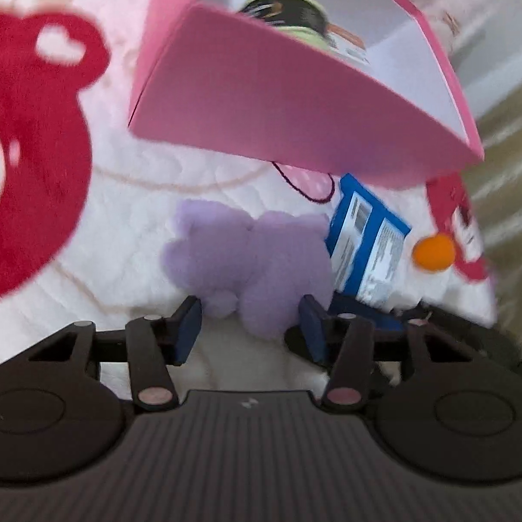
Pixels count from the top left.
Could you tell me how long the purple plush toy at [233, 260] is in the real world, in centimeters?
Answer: 9.1 centimeters.
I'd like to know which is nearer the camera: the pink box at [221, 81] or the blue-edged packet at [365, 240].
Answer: The pink box.
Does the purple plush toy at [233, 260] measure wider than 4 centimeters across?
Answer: Yes.
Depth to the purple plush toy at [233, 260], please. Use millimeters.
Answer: 158 millimeters.
